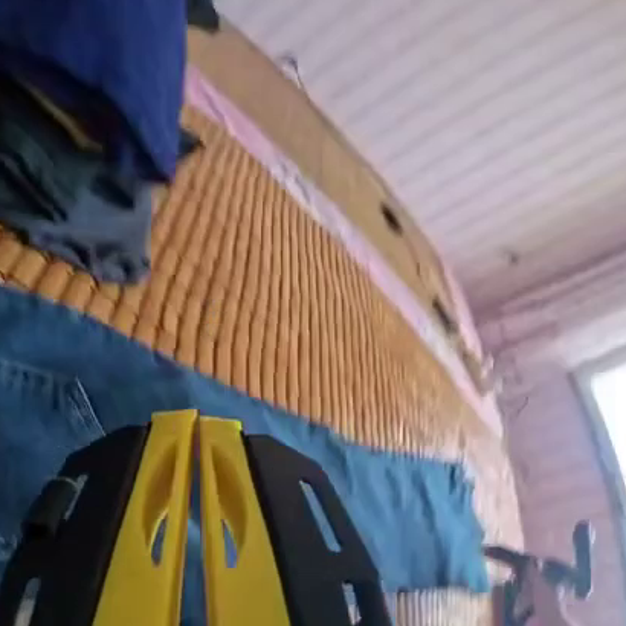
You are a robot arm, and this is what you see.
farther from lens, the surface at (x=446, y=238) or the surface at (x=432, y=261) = The surface at (x=446, y=238).
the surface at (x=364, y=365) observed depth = 87 centimetres.
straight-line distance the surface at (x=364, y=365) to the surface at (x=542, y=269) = 220 centimetres.
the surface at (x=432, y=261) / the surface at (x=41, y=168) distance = 201 centimetres.
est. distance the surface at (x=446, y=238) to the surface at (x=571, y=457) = 136 centimetres.
